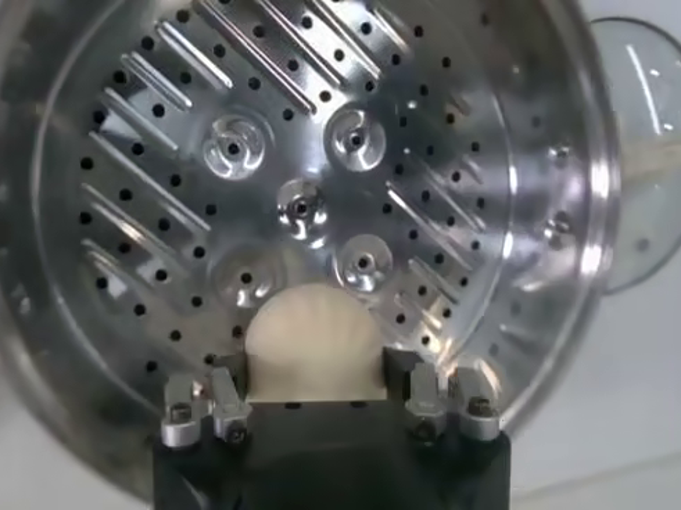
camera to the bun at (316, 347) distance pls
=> 22.3 centimetres
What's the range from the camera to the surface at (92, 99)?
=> 22.7 centimetres
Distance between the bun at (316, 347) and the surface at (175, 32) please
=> 18.0 centimetres
